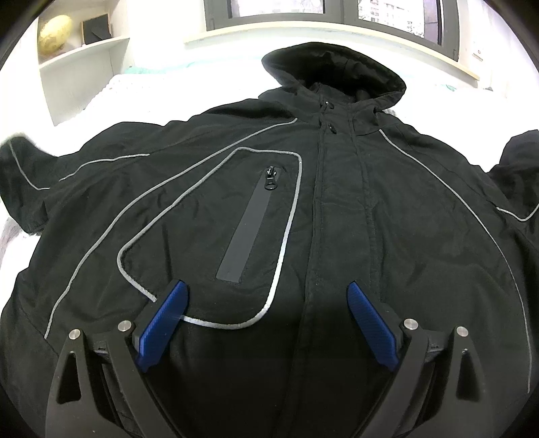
Input: If the arm adds an item to the right end of the row formed by the black hooded jacket at (x=370, y=202) and the zipped pocket at (x=249, y=222), which one does it go next to, the zipped pocket at (x=249, y=222) or the black hooded jacket at (x=370, y=202)?
(1) the zipped pocket (2) the black hooded jacket
Output: 2
Input: In the image, which direction should the black hooded jacket at (x=370, y=202) be nudged to increase its distance from the zipped pocket at (x=249, y=222), right or left?
(1) right (2) left
Output: 1
